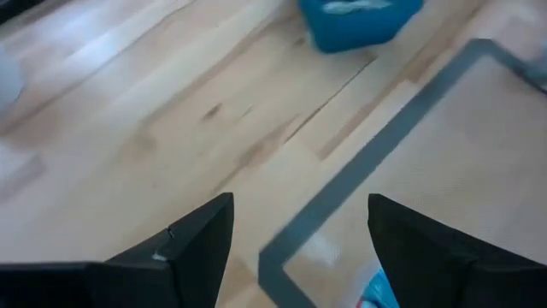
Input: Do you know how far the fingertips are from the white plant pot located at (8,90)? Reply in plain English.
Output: The white plant pot located at (8,90) sits 37.2 cm from the gripper's fingertips.
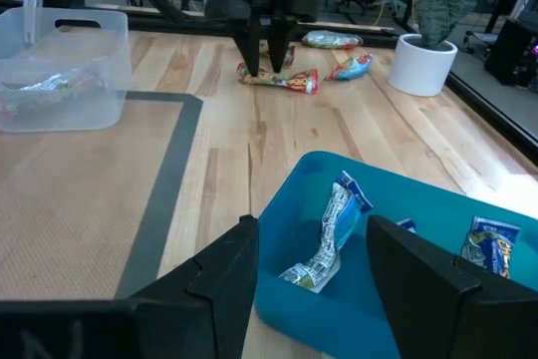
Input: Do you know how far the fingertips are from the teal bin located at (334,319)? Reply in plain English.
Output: The teal bin located at (334,319) sits 8.9 cm from the gripper's fingertips.
